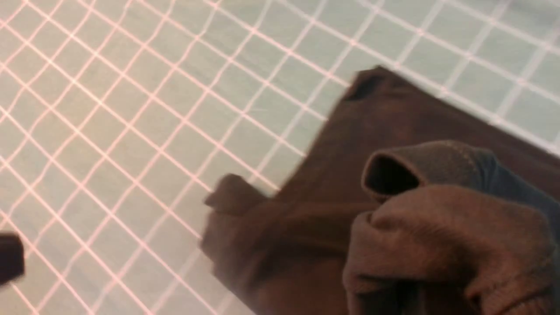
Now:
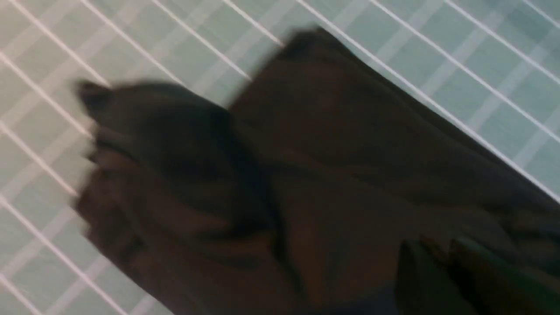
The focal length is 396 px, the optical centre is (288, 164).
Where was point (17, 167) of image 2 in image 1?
[151, 217]
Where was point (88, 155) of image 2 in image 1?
[207, 202]
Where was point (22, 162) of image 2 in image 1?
[155, 212]
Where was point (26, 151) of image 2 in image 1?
[157, 203]
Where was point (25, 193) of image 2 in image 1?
[157, 237]
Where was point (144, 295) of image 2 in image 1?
out of view
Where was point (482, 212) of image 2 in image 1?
out of view
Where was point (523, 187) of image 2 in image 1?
out of view
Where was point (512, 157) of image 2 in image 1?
out of view
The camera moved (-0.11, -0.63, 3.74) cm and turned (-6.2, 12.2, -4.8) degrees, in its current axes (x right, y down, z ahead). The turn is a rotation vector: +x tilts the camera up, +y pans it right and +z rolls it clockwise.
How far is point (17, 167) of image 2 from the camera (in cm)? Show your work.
In image 1: (151, 217)
Lens distortion: small
With the camera's turn undone = (151, 217) rotated by (6.2, -12.2, 4.8) degrees = (46, 160)
Parallax in x = 46 - 17 = 29 px
Pixels from centre = 46 - 288 = -242 px
Depth = (focal length * move right - pixels from centre * move ahead) / parallax = (396 * (-0.11) - (-242) * 3.74) / 29 = (-43.56 - (-905.08)) / 29 = 861.52 / 29 = 29.7 cm
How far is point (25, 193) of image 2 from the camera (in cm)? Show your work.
In image 1: (157, 237)
Lens distortion: small
With the camera's turn undone = (157, 237) rotated by (6.2, -12.2, 4.8) degrees = (53, 183)
Parallax in x = 53 - 25 = 28 px
Pixels from centre = 53 - 288 = -235 px
Depth = (focal length * move right - pixels from centre * move ahead) / parallax = (396 * (-0.11) - (-235) * 3.74) / 28 = (-43.56 - (-878.9)) / 28 = 835.34 / 28 = 29.8 cm
